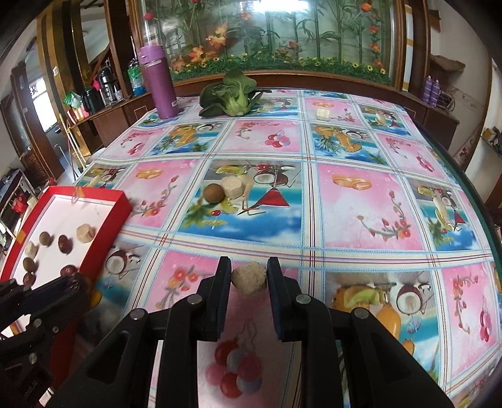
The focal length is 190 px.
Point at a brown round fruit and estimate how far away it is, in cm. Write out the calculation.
Location: (213, 193)
Opposite edges: (206, 186), (221, 201)
Size in pixels = √((221 − 206)² + (201 − 186)²) = 21 px
Physical size ≈ 2.2 cm
Distance = focal length × physical size ÷ size in pixels = 190 × 2.2 ÷ 21 = 19.9 cm
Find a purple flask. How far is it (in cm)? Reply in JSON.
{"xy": [169, 108], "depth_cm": 43.2}
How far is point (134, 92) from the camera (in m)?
1.07
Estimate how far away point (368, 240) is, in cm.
16.0
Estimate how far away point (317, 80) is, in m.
0.94
